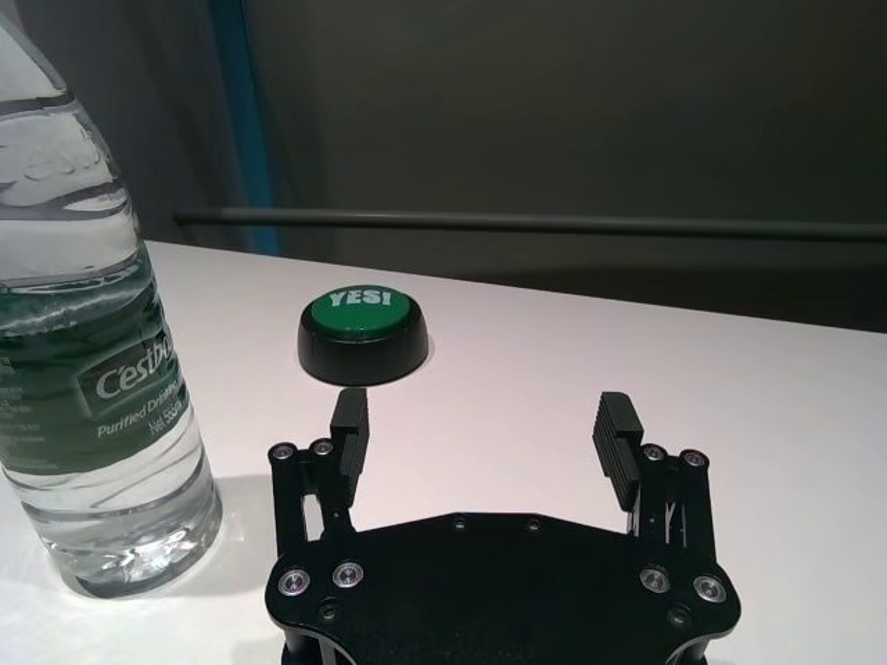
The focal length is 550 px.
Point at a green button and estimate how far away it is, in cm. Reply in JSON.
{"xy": [352, 312], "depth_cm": 34.5}
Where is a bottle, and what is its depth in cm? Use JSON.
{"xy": [103, 456], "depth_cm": 18.3}
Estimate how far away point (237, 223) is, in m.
0.762
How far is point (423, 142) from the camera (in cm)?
74.6
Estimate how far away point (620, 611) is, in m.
0.097
